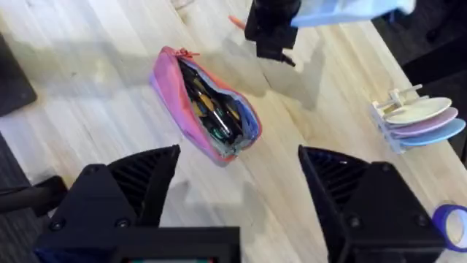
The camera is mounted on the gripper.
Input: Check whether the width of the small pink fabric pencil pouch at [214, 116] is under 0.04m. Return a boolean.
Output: False
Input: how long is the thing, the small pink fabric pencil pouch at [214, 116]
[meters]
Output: About 0.22m
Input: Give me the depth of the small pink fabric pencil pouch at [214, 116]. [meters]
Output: About 0.48m
